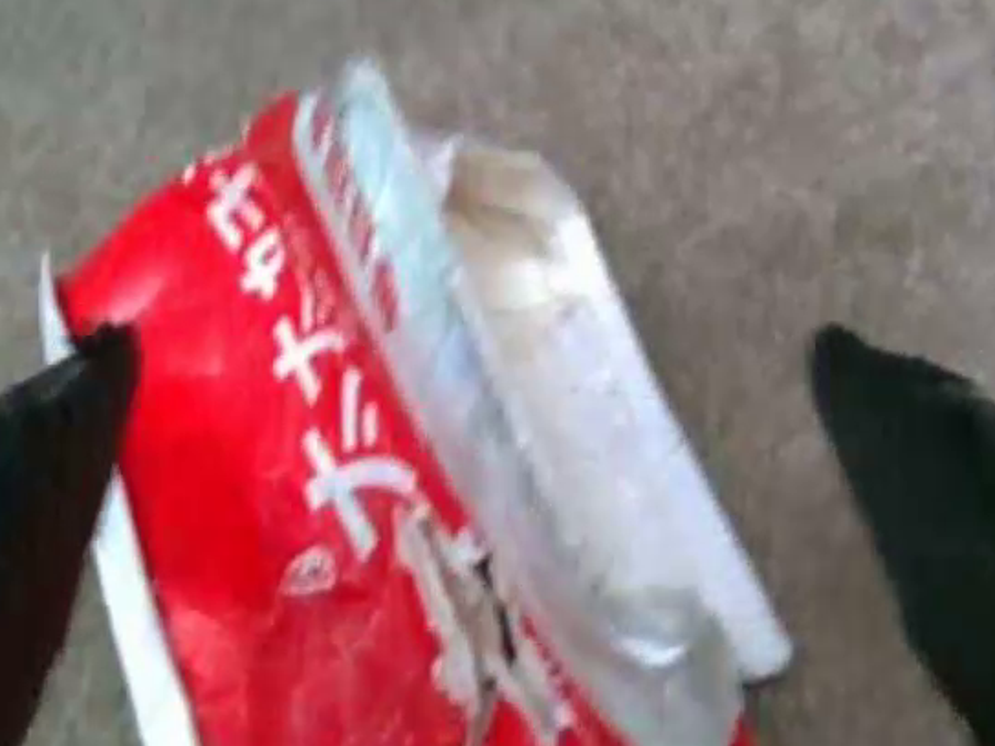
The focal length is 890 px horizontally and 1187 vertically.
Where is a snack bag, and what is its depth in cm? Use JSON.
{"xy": [438, 605], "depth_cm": 13.8}
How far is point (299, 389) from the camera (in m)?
0.16
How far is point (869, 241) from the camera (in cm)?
16.4
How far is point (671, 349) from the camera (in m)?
0.17
